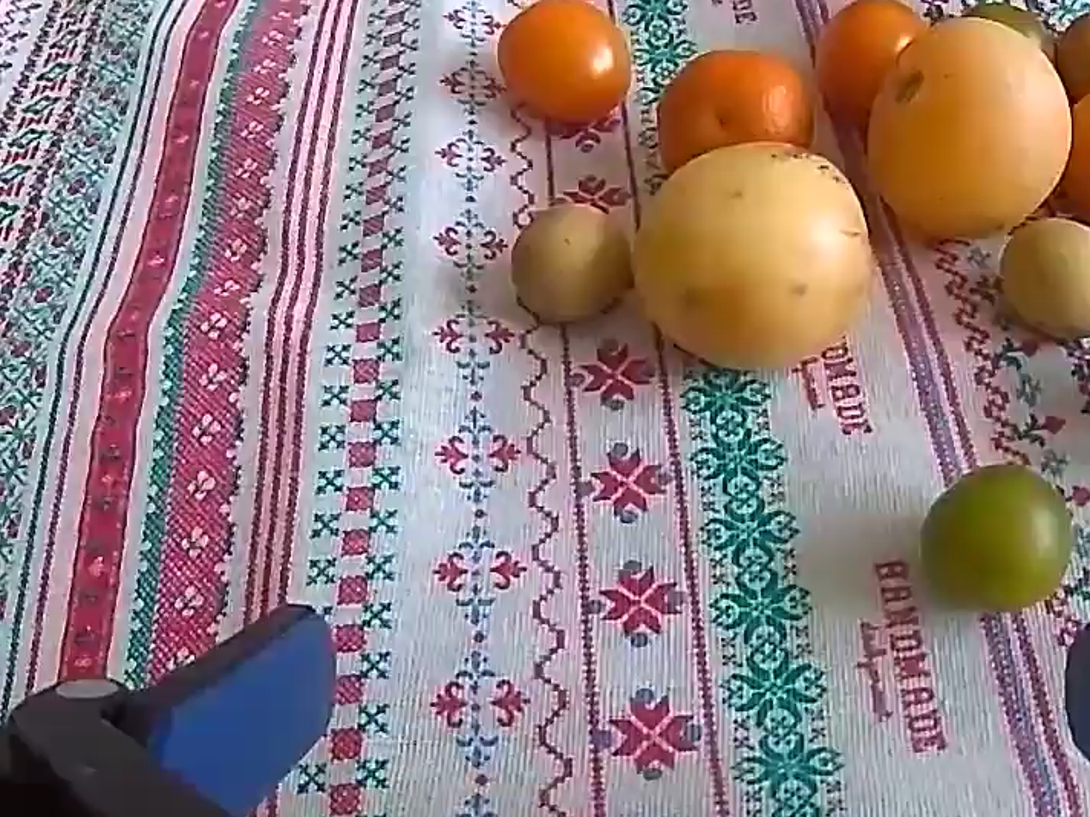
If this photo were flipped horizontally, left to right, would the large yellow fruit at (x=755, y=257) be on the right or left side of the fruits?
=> Right.
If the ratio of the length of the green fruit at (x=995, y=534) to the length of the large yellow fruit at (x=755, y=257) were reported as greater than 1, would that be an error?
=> Yes.
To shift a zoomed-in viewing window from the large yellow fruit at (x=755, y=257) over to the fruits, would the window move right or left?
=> Right.
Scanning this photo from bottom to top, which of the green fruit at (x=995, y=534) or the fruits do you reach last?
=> The fruits.
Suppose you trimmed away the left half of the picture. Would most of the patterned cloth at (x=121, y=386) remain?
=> No.
